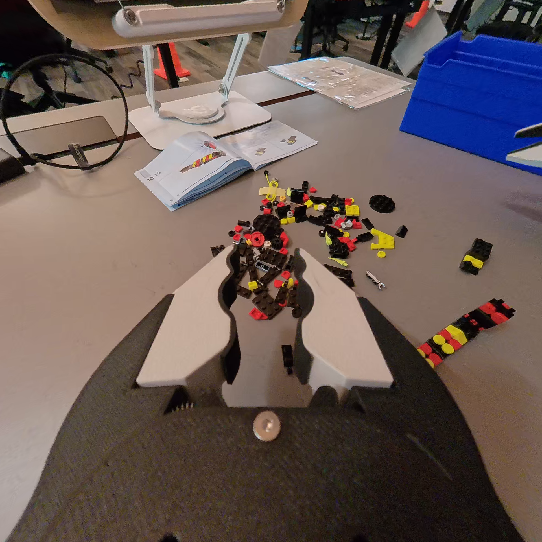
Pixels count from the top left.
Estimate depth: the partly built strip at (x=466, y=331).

19 cm.

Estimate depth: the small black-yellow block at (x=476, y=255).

24 cm.

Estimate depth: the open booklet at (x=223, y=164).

29 cm.

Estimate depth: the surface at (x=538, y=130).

22 cm.

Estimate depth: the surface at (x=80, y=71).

246 cm.

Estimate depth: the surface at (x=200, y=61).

281 cm.

